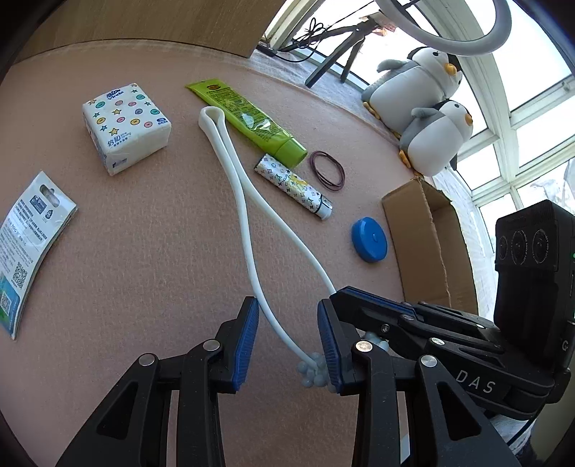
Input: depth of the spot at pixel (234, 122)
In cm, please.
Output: The spot at pixel (234, 122) sits about 18.0 cm away.
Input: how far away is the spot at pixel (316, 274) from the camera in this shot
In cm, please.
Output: Looks like 18.2 cm.
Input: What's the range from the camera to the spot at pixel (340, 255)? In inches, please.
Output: Estimated at 8.0 in.
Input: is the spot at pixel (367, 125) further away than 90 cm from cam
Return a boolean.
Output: false
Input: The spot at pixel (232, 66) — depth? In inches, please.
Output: 8.9 in from the camera.
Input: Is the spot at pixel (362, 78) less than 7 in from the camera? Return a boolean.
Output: false
